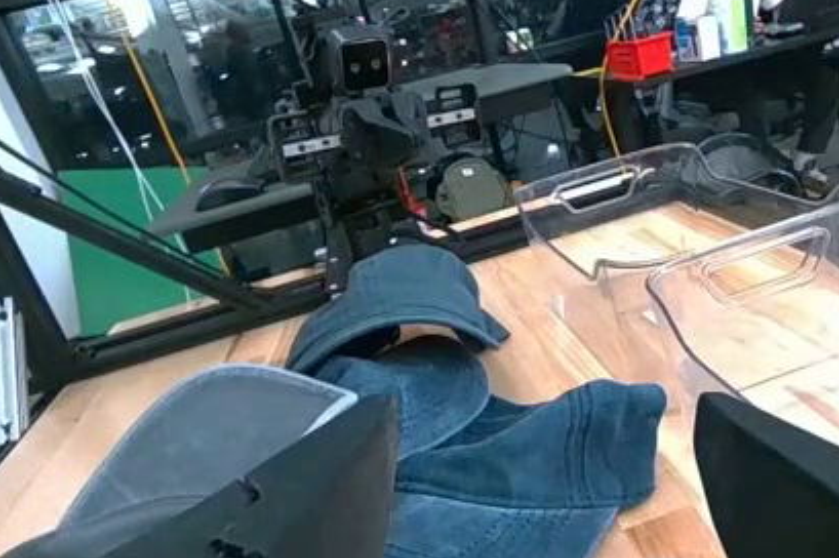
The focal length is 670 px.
**Question:** 200 mm forward along the gripper axis — would that still leave it short of the blue hat at column 411, row 286?
**Answer:** yep

**Question:** right of the claw: the blue hat at column 411, row 286?
**Answer:** nope

